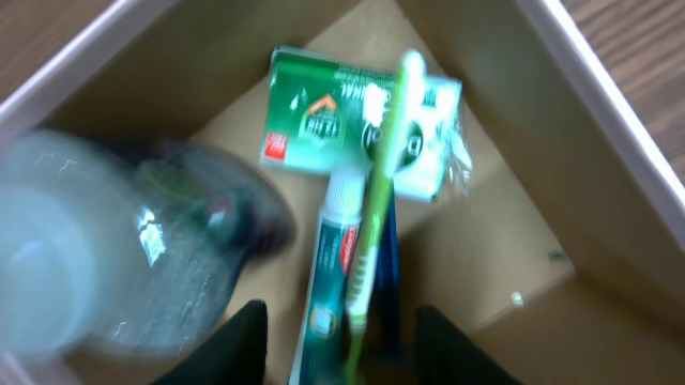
<question>Could you estimate how far the surface at column 343, row 266 is from the camera? Tell me briefly.</question>
<answer>Looks like 6.4 inches.</answer>
<question>Could you check which is nearer to the camera, the surface at column 391, row 48 or the surface at column 110, row 270? Tell me briefly.</question>
<answer>Should be the surface at column 110, row 270.</answer>
<question>Please report the distance between the lens and the surface at column 191, row 118. Tell me briefly.</question>
<answer>6.7 inches or so.</answer>
